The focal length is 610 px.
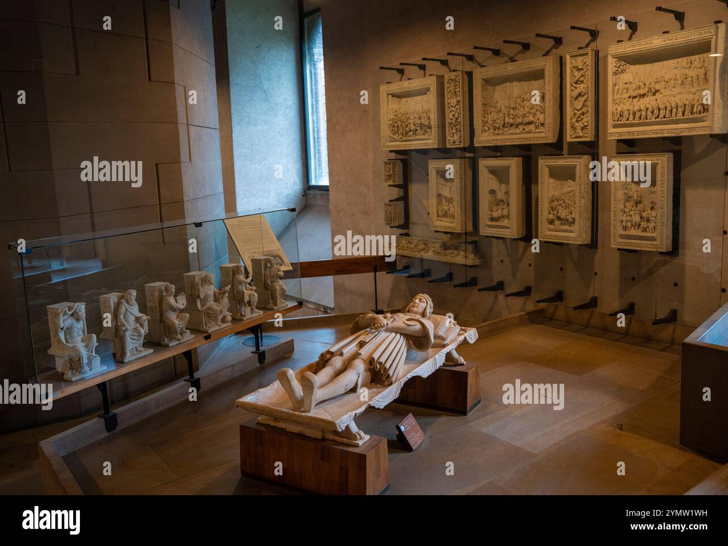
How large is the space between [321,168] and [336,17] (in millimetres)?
3845

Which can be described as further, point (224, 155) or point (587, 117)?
point (224, 155)

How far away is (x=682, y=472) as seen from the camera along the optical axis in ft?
12.7

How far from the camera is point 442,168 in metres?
8.04

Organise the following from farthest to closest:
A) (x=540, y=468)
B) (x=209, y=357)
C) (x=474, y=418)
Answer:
(x=209, y=357) > (x=474, y=418) > (x=540, y=468)

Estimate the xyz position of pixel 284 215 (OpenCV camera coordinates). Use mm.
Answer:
(-856, -619, 6595)

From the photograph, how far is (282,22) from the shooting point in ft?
41.8

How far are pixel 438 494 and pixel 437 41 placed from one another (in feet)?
22.1

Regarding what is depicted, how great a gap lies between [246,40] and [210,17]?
4.65m

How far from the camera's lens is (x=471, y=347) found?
6666 mm

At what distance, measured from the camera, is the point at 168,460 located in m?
4.35

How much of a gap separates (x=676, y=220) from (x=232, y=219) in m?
4.34

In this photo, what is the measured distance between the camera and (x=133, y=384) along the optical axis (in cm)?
638

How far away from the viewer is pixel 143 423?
4.98m

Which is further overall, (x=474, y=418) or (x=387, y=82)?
(x=387, y=82)

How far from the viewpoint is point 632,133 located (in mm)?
6004

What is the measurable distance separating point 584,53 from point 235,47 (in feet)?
26.3

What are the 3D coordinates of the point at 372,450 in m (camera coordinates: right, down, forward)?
(0.05, 1.03, 3.54)

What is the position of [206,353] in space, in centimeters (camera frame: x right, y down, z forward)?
(-185, 95, 717)

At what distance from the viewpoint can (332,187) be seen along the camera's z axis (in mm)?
10829

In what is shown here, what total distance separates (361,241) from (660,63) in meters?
5.79

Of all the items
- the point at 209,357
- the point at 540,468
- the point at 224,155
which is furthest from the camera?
the point at 224,155
